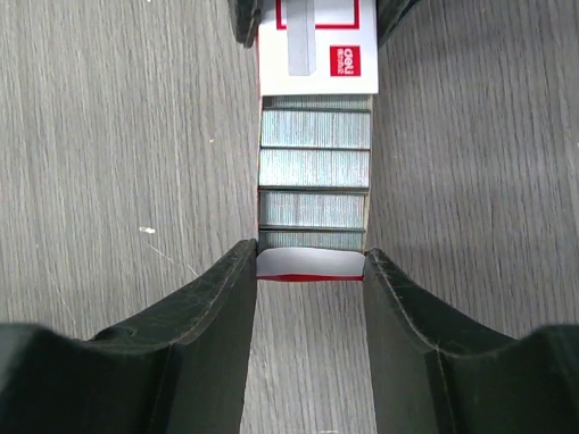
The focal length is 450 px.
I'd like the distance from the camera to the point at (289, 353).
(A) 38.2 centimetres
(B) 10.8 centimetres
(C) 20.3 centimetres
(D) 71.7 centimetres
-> (C)
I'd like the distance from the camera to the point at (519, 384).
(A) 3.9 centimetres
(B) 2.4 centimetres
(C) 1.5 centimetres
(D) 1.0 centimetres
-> (A)
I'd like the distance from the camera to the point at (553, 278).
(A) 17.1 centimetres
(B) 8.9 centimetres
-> (A)
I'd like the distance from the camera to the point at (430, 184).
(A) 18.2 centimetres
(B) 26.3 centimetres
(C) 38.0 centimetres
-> (A)
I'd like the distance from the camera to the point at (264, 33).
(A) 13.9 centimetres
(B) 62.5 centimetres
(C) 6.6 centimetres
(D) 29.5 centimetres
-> (A)
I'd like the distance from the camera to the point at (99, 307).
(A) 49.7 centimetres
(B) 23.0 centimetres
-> (B)
